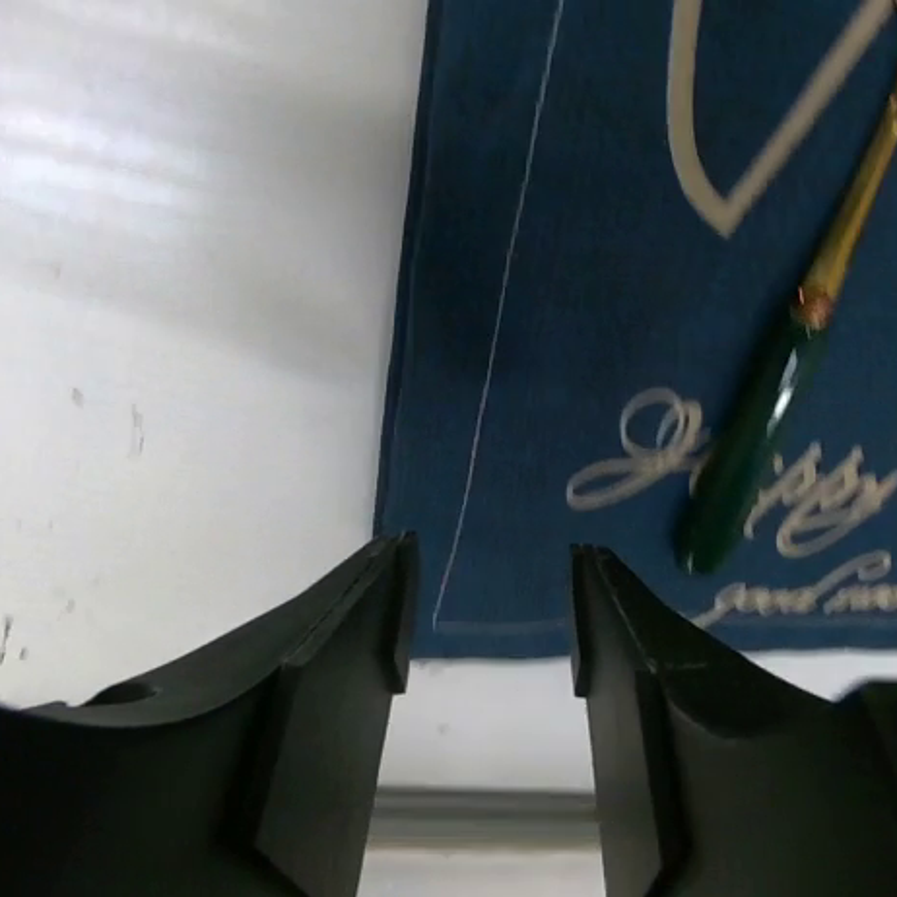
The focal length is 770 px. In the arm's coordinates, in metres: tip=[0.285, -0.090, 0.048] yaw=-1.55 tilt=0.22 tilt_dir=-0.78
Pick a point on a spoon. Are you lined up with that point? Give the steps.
Spoon: pixel (723, 496)
Where the gripper would land: (469, 442)
Error right in the image: about 0.064 m
Error up in the image: about -0.022 m
Image right, in the arm's axes = (cos(yaw), sin(yaw)) = (cos(-1.55), sin(-1.55)) = (0.021, -1.000)
Image up, in the arm's axes = (-sin(yaw), cos(yaw)) = (1.000, 0.021)
Move = error right * image right + error up * image up = 0.064 * (0.021, -1.000) + (-0.022) * (1.000, 0.021) = (-0.021, -0.064) m
Goal = tip + move = (0.285, -0.090) + (-0.021, -0.064) = (0.264, -0.154) m
Length of the move = sqrt((-0.021)^2 + (-0.064)^2) = 0.067 m
Lined up (within 0.02 m)? 0.067 >= 0.02, so no
